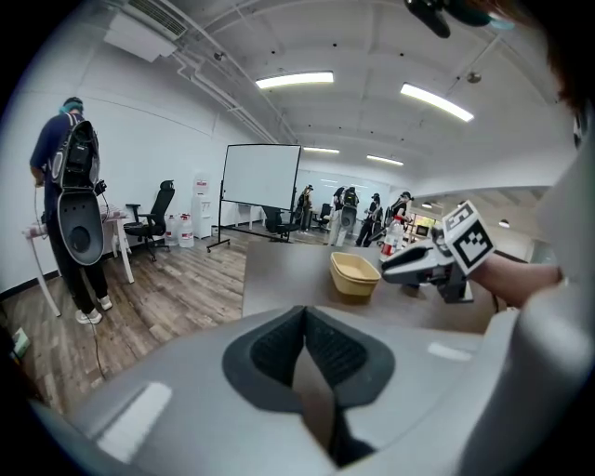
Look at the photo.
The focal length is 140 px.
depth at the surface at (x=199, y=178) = 2.46 m
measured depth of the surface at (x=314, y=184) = 5.45 m
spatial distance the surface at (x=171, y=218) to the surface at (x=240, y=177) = 1.47 m
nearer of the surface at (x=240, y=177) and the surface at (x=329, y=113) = the surface at (x=240, y=177)
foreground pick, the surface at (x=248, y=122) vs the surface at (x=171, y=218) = the surface at (x=171, y=218)
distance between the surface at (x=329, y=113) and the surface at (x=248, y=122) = 2.59 m
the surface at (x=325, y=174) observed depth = 5.27 m
